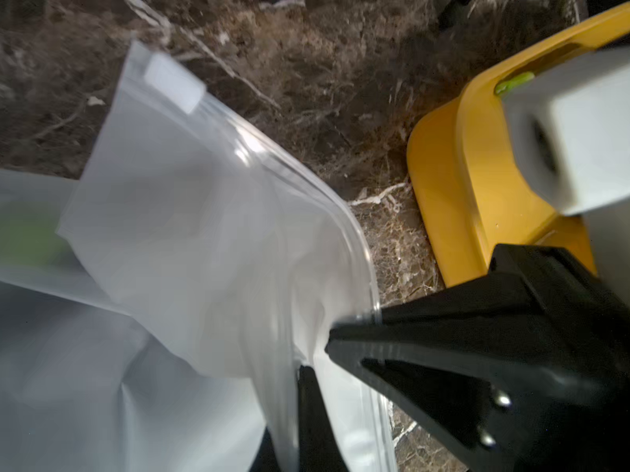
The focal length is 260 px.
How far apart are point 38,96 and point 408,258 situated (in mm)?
321

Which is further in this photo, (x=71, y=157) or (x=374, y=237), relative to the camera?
(x=374, y=237)

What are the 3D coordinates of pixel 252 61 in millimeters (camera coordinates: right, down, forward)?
(-51, -133, 207)

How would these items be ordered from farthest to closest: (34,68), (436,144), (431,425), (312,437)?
(436,144) > (34,68) > (431,425) > (312,437)

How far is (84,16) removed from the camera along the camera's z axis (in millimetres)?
158

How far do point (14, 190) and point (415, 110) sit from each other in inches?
13.18

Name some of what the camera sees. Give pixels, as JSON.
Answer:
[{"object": "white slider", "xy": [176, 84]}]

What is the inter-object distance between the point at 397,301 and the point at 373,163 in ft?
0.441

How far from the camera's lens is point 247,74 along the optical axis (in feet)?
0.675

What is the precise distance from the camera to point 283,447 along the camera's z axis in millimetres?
63

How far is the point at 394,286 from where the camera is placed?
28.2cm

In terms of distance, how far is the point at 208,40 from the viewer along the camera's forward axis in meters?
0.192

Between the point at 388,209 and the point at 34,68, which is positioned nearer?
the point at 34,68

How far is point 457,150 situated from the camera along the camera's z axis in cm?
21.0

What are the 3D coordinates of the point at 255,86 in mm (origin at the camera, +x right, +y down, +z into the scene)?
(-49, -114, 209)

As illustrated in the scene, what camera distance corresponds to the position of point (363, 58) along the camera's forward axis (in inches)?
9.96

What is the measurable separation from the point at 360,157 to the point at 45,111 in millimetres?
238

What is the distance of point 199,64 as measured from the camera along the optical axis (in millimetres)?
190
